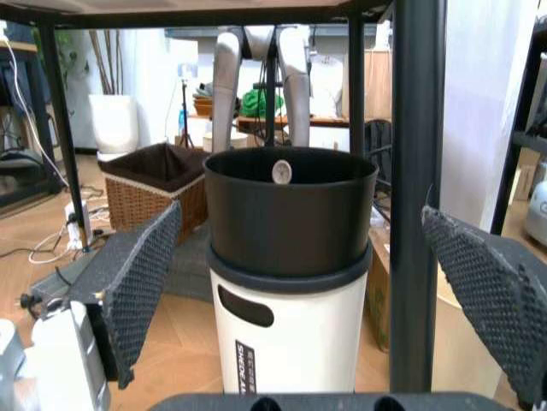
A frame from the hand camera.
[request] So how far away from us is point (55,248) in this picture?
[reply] 132.7cm
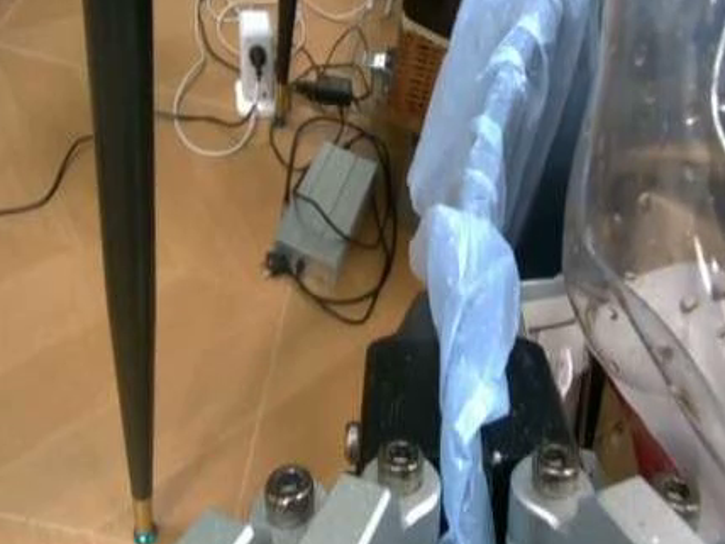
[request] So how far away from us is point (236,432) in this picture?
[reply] 93.2cm
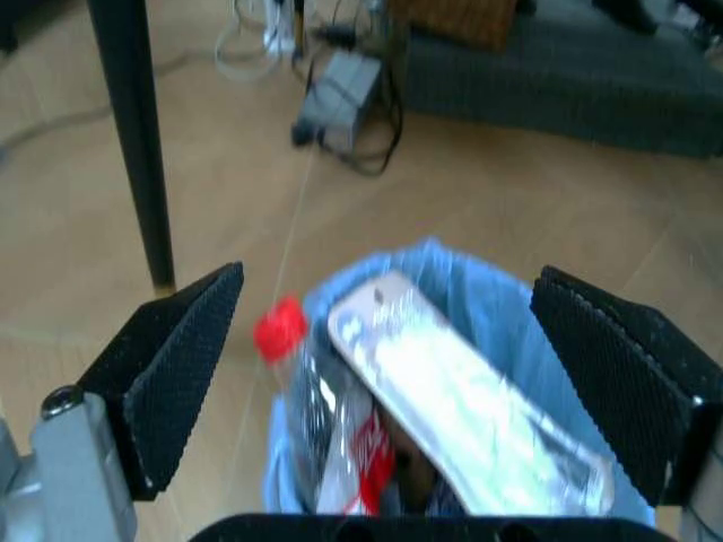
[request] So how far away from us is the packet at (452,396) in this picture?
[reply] 24.5cm
